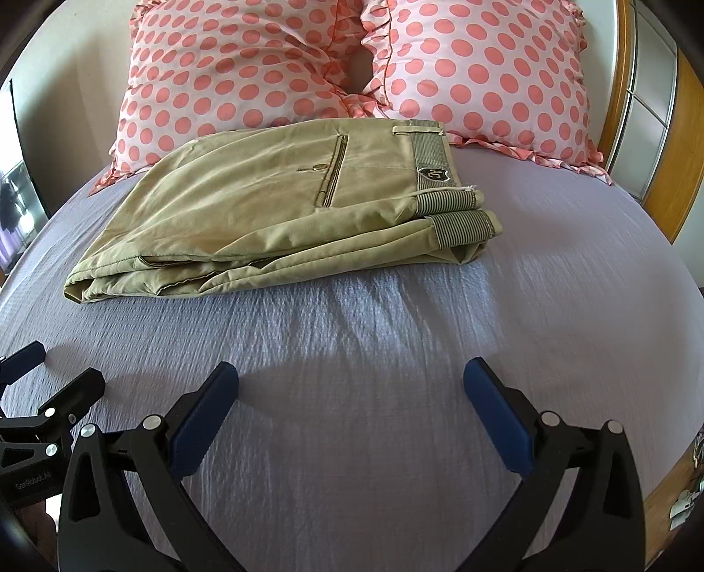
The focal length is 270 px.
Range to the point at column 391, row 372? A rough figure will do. Approximately 5 inches
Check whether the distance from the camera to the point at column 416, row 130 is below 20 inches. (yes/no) Yes
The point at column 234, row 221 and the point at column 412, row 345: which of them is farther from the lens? The point at column 234, row 221
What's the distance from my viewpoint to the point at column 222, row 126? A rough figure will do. Approximately 12 inches
